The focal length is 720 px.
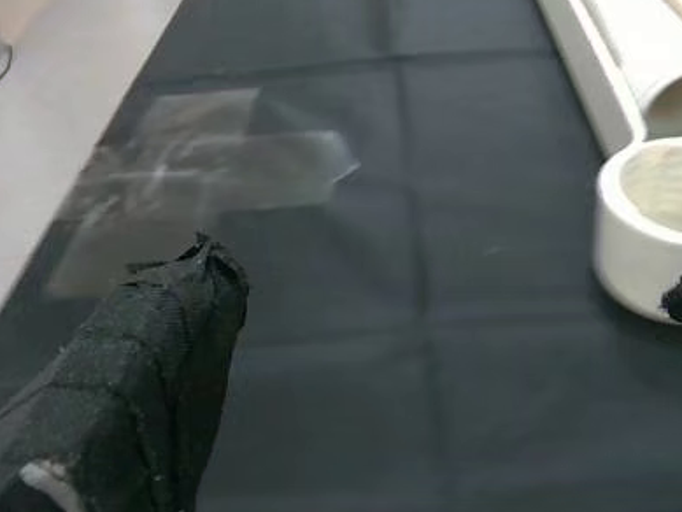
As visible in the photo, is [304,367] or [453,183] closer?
[304,367]

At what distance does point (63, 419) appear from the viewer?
6.7cm

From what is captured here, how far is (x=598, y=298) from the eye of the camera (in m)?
0.236

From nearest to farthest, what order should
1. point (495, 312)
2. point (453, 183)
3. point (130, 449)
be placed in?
point (130, 449), point (495, 312), point (453, 183)

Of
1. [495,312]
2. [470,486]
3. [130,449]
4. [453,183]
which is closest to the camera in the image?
[130,449]

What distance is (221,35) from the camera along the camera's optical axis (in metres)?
0.444

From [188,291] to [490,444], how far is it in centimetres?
13.6

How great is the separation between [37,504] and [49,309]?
22.2cm

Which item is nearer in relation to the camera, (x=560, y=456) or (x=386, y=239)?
(x=560, y=456)

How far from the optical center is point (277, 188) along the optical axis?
31.0 centimetres

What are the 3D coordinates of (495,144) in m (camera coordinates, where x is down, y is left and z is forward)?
(-0.050, -0.069, 0.314)

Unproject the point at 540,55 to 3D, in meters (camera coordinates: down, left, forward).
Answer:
(-0.109, -0.109, 0.374)

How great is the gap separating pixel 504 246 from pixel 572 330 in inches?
1.83

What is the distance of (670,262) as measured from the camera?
0.205m

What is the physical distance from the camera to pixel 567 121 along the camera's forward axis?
0.320 meters

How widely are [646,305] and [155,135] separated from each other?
24.4cm

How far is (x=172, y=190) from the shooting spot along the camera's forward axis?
32.1 centimetres

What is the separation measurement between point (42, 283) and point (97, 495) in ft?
0.766

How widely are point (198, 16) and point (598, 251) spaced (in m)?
0.336

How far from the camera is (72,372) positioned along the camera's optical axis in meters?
0.073

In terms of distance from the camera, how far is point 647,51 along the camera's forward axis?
27.7 cm

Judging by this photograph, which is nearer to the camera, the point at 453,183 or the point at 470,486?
the point at 470,486

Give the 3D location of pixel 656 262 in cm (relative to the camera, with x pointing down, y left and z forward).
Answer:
(0.2, -9.6, 20.9)
